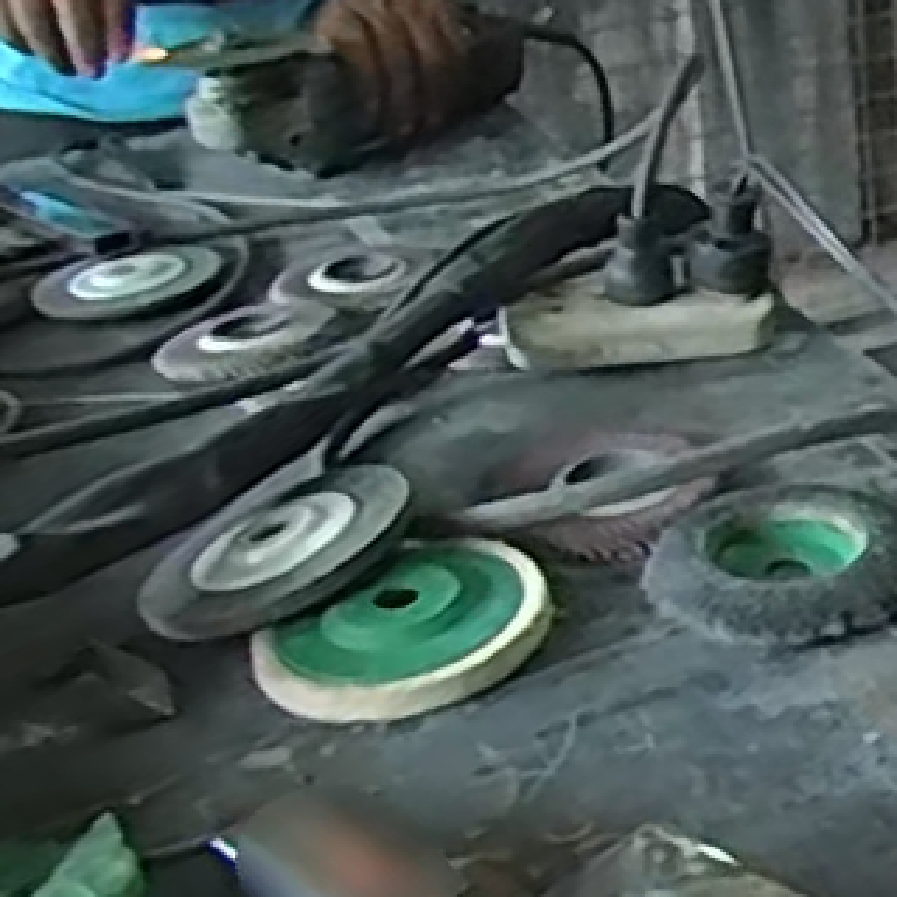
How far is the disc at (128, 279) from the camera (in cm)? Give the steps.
Edges: (28, 297), (226, 265)
Physical size ≈ 10.7 cm
Apparent size = √((226 - 28)² + (297 - 265)²) = 201 px
Focal length ≈ 1620 px
Distance from the camera = focal length × physical size / apparent size = 1620 × 10.7 / 201 = 86.2 cm
